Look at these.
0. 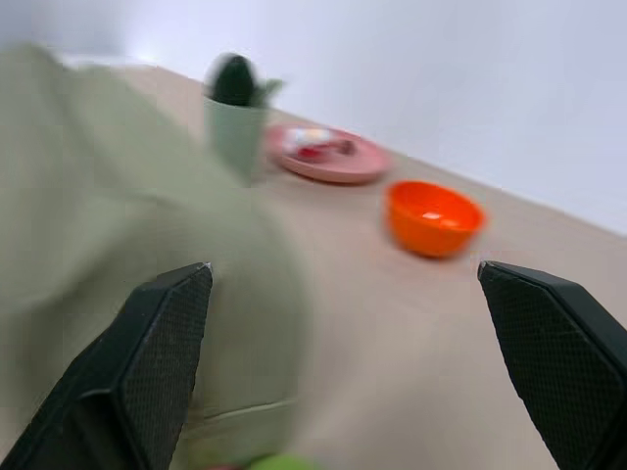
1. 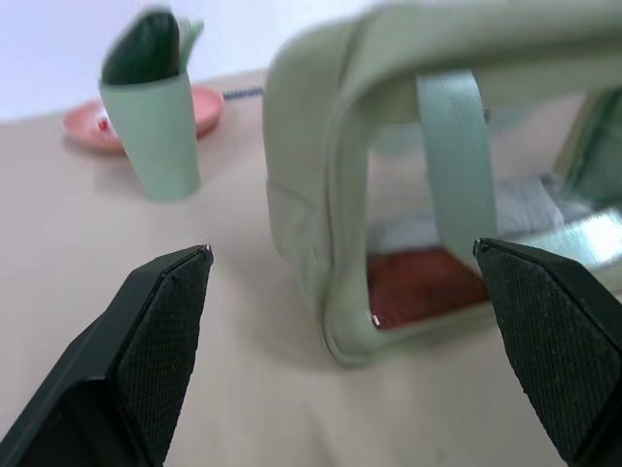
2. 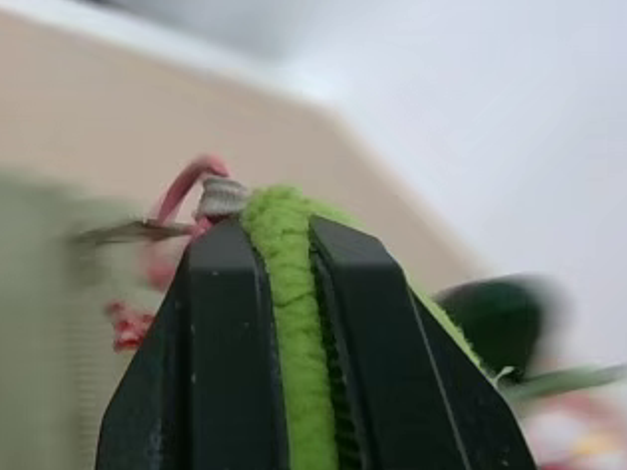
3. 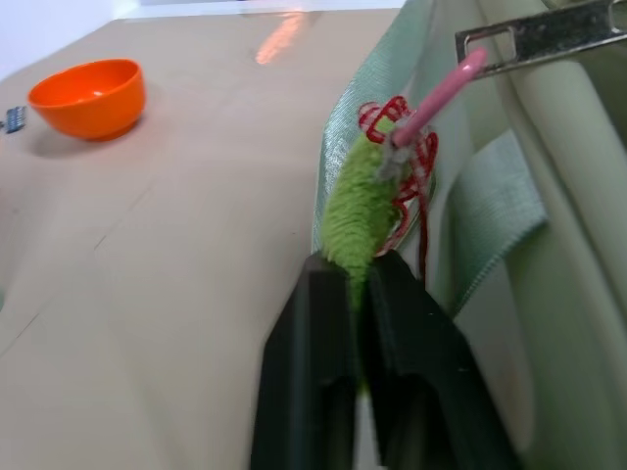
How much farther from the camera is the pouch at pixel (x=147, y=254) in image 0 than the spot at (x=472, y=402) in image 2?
3.0 centimetres.
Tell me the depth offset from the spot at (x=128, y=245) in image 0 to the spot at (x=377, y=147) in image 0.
54.6 centimetres.
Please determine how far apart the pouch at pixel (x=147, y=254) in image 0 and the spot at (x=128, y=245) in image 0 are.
0.5 centimetres.
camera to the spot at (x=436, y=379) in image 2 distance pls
6.9 centimetres.
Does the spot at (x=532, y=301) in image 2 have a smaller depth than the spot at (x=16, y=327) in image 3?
No.
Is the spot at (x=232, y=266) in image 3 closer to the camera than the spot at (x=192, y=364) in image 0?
No.
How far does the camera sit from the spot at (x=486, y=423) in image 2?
6.8 centimetres.
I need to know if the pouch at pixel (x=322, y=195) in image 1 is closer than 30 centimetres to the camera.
Yes.
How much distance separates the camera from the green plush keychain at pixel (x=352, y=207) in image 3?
8.1 centimetres.
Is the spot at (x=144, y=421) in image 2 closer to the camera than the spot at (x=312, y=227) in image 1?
Yes.
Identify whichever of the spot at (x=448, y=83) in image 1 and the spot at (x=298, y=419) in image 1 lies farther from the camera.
The spot at (x=298, y=419) in image 1.
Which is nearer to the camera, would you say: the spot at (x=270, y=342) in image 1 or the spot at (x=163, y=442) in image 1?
The spot at (x=163, y=442) in image 1.
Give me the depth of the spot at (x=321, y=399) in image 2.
7.0 centimetres.
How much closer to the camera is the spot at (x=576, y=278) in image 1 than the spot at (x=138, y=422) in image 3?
11.2 centimetres.
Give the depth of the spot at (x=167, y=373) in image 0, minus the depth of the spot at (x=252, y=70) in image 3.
-40.8 centimetres.
